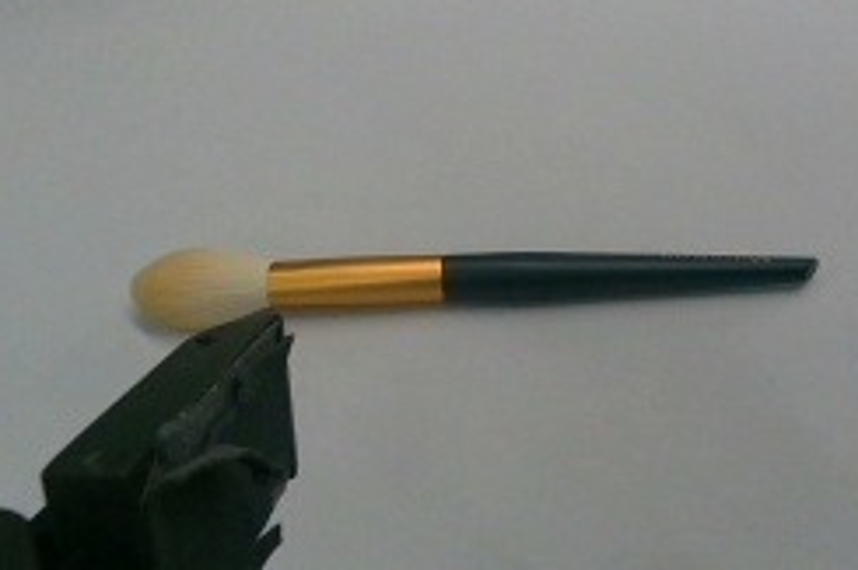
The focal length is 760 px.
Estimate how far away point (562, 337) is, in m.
0.202
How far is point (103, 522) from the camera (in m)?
0.065
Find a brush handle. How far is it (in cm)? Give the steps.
Pixel: (485, 278)
Opposite edges: (443, 278), (807, 278)
Apparent size = 807 − 443 = 364 px
Real size ≈ 10.1 cm
Depth = focal length × real size ÷ apparent size = 760 × 10.1 ÷ 364 = 21.1 cm
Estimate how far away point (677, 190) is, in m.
0.243
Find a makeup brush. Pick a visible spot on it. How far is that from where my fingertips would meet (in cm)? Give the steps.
Where the fingertips would meet: at (573, 368), depth ≈ 11.2 cm
Makeup brush: at (201, 285), depth ≈ 19.7 cm
Ahead = object depth − fingertip depth = 19.7 − 11.2 = 8.5 cm
Right of the fingertips ≈ -9.0 cm
Down from the fingertips ≈ -1.7 cm
Straight-line distance = √(ahead² + right² + down²) = √(8.5² + (-9.0)² + (-1.7)²) = 12.5 cm
